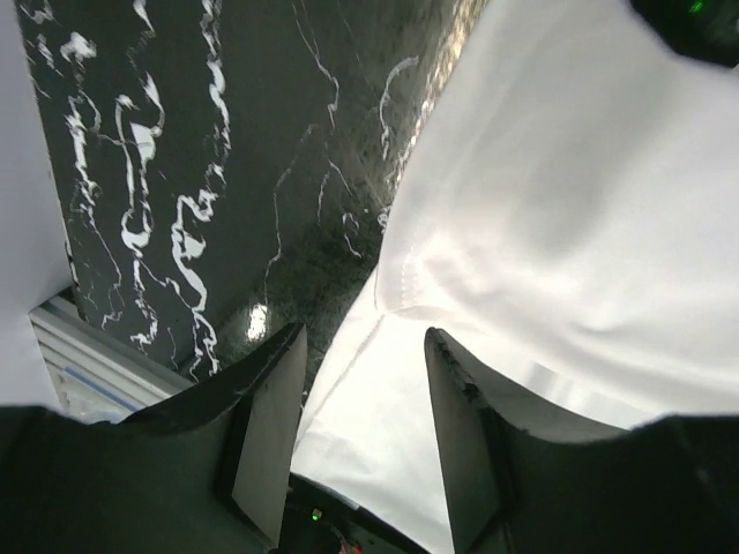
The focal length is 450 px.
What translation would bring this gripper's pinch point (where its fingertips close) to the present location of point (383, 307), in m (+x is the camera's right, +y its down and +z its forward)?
(0.008, -0.006, 0.074)

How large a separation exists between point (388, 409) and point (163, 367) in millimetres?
204

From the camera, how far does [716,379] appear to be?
17.8 centimetres

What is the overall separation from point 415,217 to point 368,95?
0.05 meters

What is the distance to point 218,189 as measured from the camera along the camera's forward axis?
228mm

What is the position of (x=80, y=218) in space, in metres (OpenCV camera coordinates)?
(-0.188, -0.040, 0.289)

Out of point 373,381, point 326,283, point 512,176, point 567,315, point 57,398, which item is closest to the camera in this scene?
point 512,176

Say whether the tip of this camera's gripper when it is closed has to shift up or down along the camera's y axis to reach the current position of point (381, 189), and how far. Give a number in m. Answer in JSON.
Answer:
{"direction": "up", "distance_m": 0.058}

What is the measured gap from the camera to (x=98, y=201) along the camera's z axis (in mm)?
271

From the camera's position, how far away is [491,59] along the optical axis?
14.7 centimetres

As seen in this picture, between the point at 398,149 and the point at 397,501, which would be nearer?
the point at 398,149

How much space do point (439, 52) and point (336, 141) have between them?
0.06 metres

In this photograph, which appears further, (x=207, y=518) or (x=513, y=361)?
(x=513, y=361)

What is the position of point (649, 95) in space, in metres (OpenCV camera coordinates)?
(0.085, -0.057, 0.136)

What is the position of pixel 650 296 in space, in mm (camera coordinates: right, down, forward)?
(106, 6, 169)

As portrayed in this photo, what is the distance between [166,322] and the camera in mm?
319

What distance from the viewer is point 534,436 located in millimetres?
62

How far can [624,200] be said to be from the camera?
0.508ft

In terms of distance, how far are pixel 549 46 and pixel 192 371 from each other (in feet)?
1.03

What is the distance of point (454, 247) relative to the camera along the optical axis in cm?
19.0

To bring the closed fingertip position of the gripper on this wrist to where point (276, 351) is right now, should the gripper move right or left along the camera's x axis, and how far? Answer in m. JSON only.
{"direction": "left", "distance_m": 0.023}

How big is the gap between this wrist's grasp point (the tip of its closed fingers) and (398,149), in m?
0.08

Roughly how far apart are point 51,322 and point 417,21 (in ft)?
1.37

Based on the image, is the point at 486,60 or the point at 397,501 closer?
the point at 486,60

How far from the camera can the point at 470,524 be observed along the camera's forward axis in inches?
3.43

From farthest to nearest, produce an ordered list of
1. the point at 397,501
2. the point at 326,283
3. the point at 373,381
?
the point at 397,501
the point at 373,381
the point at 326,283

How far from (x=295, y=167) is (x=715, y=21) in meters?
0.15
